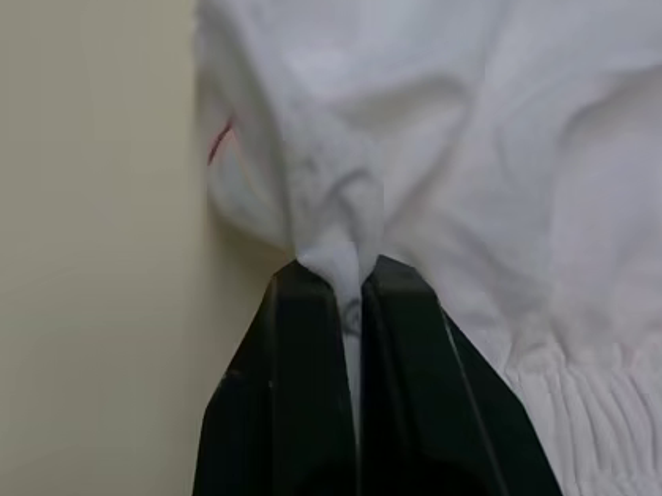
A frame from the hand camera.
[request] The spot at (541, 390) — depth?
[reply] 9.8 cm.
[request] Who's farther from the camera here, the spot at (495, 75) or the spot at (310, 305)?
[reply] The spot at (495, 75).
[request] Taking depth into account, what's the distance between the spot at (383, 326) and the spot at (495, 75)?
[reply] 6.0 cm.
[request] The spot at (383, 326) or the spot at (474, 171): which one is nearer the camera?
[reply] The spot at (383, 326).
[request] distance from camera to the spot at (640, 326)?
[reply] 10.5 cm.
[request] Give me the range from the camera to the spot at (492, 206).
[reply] 10.1 cm.
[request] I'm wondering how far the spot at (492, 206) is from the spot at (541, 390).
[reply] 2.9 cm.
